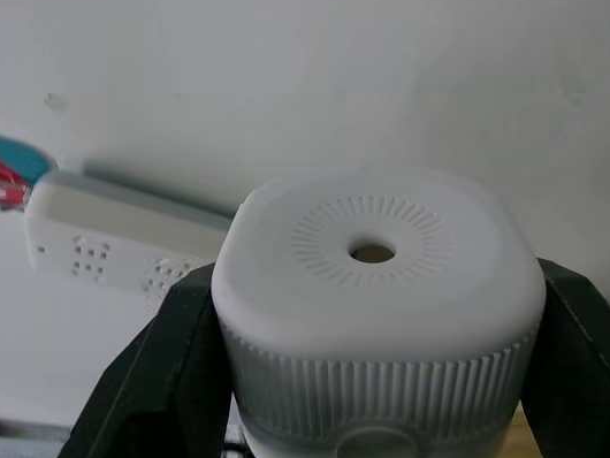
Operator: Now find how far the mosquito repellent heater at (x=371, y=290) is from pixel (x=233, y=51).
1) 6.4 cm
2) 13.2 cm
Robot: 2
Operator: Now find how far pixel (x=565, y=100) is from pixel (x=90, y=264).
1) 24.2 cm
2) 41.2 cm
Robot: 1
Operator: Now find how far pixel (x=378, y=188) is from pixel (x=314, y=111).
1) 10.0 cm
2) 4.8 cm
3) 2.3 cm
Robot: 1
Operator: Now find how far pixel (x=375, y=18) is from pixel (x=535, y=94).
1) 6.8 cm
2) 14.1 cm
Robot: 1
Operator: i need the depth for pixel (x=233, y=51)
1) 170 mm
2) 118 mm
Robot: 1
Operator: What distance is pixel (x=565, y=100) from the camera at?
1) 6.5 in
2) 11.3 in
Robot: 1
